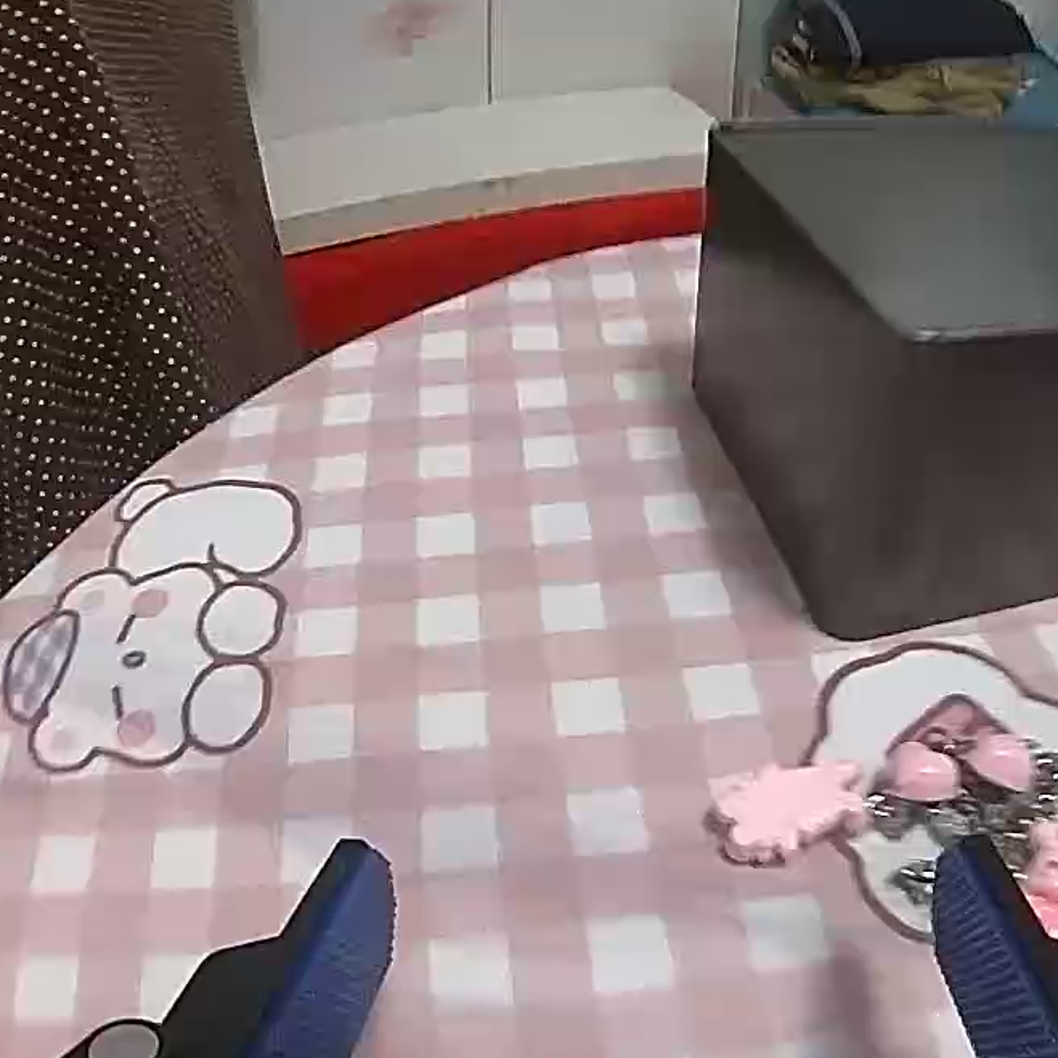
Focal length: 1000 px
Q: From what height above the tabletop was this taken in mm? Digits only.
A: 145
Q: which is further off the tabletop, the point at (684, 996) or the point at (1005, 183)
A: point at (1005, 183)
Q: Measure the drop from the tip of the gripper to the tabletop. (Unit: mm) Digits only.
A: 25
